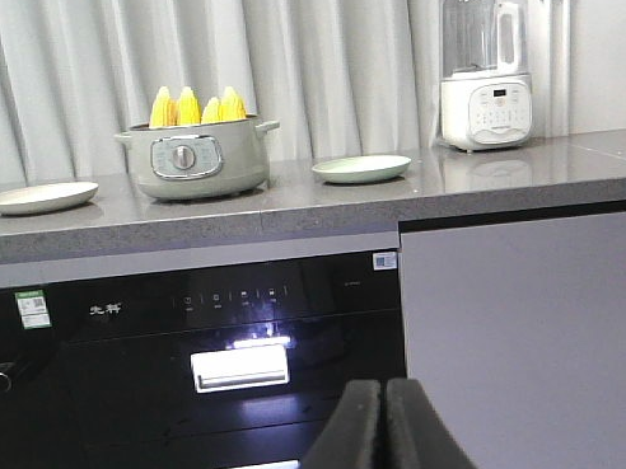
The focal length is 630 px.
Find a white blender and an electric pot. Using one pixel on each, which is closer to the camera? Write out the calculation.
White blender: at (484, 62), depth ≈ 152.2 cm
Electric pot: at (178, 162), depth ≈ 109.5 cm
Compare the depths: 109.5 < 152.2
Closer to the camera: electric pot
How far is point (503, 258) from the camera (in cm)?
111.0
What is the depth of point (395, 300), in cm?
112.5
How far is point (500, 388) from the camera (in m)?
1.194
